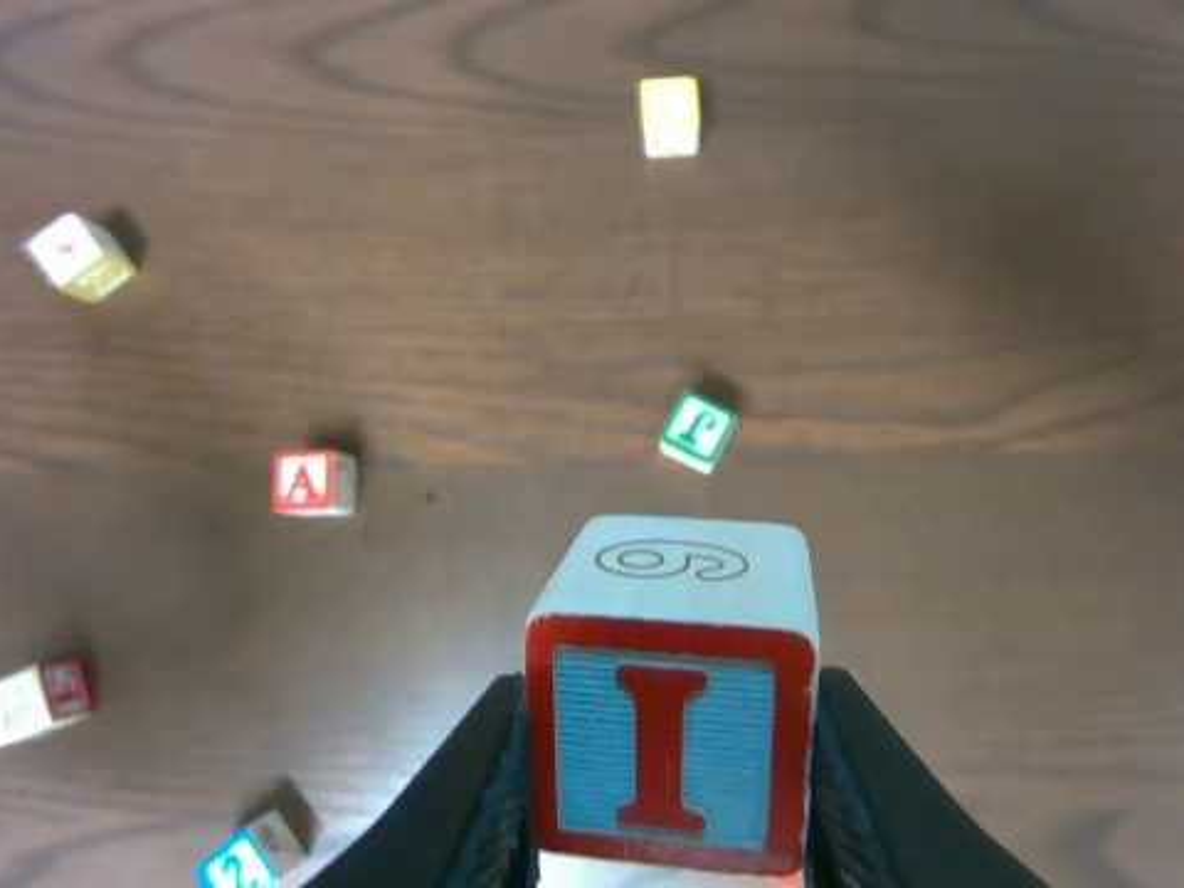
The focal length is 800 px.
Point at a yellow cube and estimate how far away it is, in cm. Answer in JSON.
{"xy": [672, 107], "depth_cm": 42.6}
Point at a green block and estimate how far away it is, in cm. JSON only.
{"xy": [699, 430], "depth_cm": 39.8}
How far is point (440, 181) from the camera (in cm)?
45.6
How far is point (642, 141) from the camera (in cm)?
45.7
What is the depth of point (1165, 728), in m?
0.398
